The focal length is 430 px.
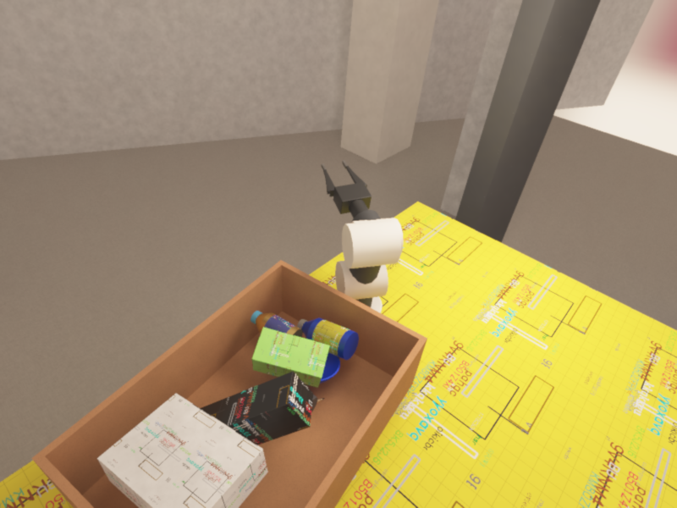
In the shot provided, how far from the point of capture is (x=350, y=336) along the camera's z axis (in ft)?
3.067

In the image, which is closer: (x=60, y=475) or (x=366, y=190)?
(x=60, y=475)

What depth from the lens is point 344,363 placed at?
1.046m

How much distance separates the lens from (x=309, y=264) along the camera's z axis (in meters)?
2.462

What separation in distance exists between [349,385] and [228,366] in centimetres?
28.6

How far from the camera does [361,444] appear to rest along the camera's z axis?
0.765m

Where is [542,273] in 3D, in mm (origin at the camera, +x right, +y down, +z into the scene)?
(646, 60, 1368)

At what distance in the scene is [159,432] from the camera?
700 mm

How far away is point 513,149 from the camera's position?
1.772 metres

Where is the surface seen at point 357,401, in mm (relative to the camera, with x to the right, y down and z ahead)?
(43, 333, 970)

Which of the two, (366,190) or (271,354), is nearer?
(271,354)

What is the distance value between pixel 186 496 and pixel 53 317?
1.826m

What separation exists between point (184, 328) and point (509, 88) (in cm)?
171.9

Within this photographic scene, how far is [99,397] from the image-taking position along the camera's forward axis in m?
1.750

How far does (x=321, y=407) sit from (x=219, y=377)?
24.5 centimetres

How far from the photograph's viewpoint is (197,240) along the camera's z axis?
2.547 m

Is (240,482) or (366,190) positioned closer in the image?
(240,482)
